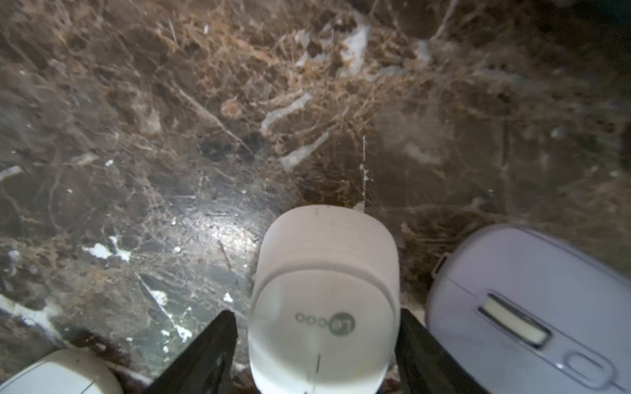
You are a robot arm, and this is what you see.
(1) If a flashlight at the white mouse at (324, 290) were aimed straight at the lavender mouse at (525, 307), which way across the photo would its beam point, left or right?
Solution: right
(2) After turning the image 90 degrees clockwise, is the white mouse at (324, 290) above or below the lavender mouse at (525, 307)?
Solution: above
